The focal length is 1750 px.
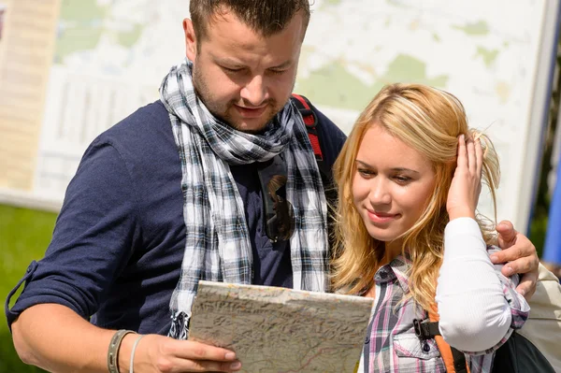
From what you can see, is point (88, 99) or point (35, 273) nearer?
point (35, 273)

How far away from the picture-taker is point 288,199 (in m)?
5.27

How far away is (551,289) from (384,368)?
2.02 ft

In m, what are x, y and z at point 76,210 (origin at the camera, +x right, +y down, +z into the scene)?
(-0.54, 0.06, 4.59)

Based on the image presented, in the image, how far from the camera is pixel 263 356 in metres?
4.16

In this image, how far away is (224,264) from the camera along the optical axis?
16.0 feet

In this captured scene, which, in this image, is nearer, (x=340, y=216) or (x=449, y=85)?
(x=340, y=216)

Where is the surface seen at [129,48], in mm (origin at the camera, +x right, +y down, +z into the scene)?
(-880, -807, 10180)

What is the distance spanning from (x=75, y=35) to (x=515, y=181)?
2879 millimetres

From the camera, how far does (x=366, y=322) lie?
407 centimetres

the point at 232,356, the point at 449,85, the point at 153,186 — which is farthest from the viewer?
the point at 449,85

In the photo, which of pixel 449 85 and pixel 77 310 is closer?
pixel 77 310

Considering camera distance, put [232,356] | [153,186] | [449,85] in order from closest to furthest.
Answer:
1. [232,356]
2. [153,186]
3. [449,85]

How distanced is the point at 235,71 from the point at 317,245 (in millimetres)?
684

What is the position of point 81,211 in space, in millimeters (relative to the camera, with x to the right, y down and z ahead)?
(-521, 66, 4578)

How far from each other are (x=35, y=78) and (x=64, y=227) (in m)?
6.10

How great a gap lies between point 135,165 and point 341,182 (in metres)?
0.87

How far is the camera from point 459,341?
443 cm

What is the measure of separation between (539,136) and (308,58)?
143 centimetres

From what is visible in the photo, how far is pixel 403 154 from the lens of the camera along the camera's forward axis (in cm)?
501

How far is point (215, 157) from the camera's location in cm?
510

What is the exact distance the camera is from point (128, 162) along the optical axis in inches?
186

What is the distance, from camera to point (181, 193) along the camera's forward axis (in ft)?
16.1
